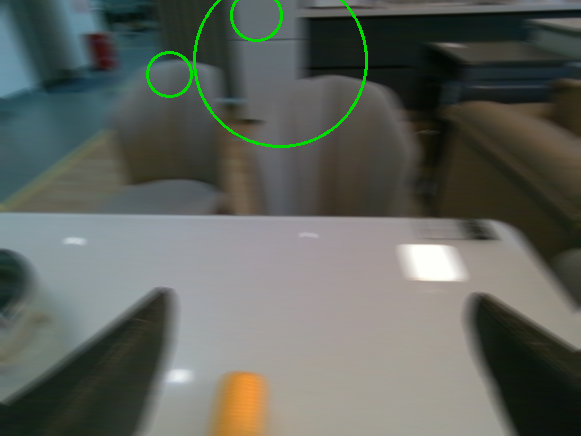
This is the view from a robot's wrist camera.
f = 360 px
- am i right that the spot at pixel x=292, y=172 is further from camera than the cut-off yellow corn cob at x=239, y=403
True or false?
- true
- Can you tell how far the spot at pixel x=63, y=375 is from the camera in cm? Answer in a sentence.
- The z-distance from the camera to the spot at pixel x=63, y=375 is 6.7 centimeters.
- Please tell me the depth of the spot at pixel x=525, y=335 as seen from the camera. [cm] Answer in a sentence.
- The depth of the spot at pixel x=525, y=335 is 8.0 centimeters.
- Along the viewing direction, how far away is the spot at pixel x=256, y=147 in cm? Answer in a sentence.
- The spot at pixel x=256, y=147 lies at roughly 98.4 centimeters from the camera.
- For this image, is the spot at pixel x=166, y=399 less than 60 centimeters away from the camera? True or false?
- true
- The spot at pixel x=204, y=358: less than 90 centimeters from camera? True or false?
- true
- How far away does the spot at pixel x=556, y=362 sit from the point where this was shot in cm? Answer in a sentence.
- The range from the camera to the spot at pixel x=556, y=362 is 7.2 centimeters.
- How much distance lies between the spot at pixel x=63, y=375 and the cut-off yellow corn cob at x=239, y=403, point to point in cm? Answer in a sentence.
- A straight line from the spot at pixel x=63, y=375 to the cut-off yellow corn cob at x=239, y=403 would be 33.4 centimeters long.
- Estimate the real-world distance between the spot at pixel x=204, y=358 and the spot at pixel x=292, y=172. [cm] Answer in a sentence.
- Taking depth into account, the spot at pixel x=204, y=358 and the spot at pixel x=292, y=172 are 64.8 centimeters apart.
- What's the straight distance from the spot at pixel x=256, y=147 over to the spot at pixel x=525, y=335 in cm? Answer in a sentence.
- The spot at pixel x=256, y=147 and the spot at pixel x=525, y=335 sit about 94.3 centimeters from each other.
